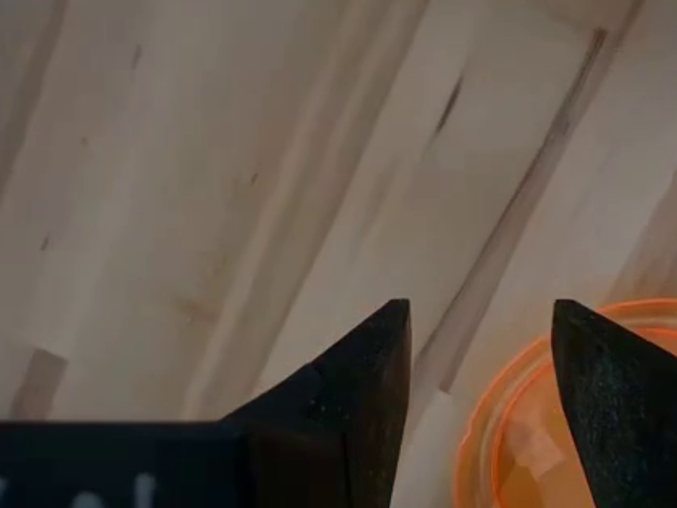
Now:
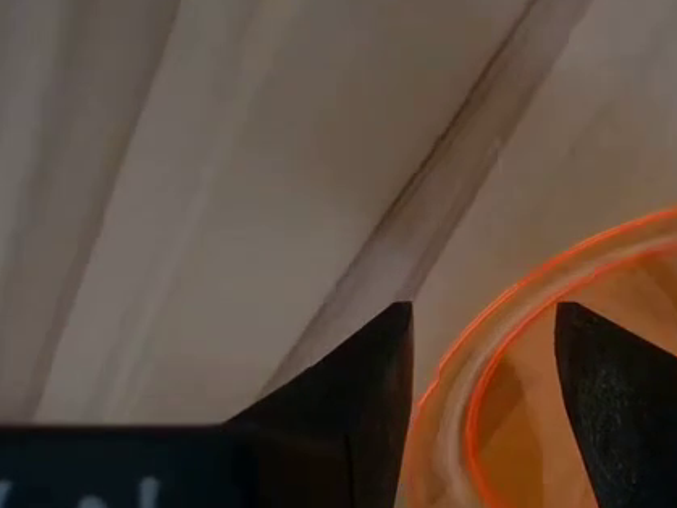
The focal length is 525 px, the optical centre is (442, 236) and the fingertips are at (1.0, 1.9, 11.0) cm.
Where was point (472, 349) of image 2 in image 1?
[491, 408]
